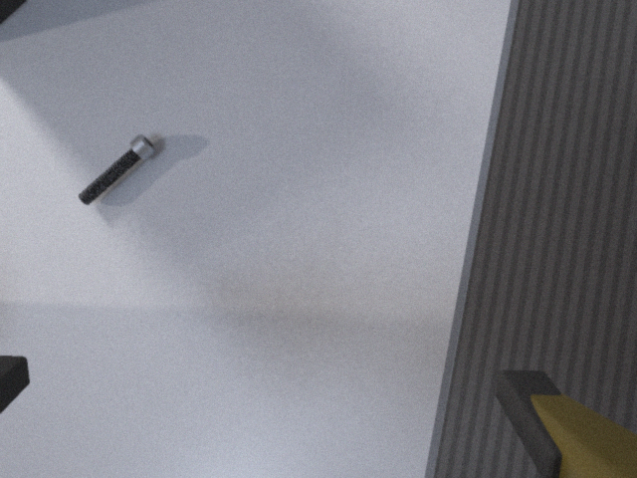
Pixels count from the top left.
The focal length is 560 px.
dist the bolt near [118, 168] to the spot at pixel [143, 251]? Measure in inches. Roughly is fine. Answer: 1 in.
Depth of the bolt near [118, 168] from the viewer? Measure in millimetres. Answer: 184 mm.
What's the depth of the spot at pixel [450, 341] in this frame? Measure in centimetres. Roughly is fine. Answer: 15 cm.
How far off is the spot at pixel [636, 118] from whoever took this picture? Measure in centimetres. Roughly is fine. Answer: 100 cm.
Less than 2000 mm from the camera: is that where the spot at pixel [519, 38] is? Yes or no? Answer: Yes.
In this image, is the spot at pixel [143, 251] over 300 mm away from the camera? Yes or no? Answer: No.
